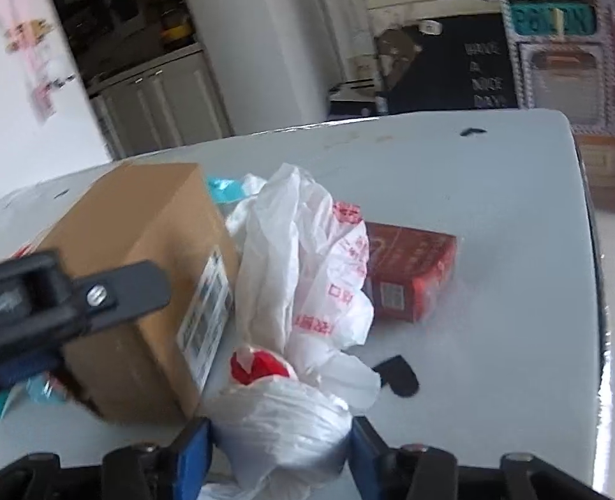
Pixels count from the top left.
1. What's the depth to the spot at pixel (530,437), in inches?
5.9 inches
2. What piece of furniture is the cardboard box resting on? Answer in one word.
Table
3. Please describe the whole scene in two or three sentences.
A pale table with rounded corners holds a brown cardboard box, a white plastic bag with red printing, and a red box. Dark gripper parts with blue tips reach in from the bottom edge. Behind the table are pale cabinets and a black board with white lettering.
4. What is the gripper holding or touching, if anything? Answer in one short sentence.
The gripper has the knotted-looking lower part of a white plastic bag between its blue fingertips.
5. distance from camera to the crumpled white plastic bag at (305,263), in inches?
6.0 inches
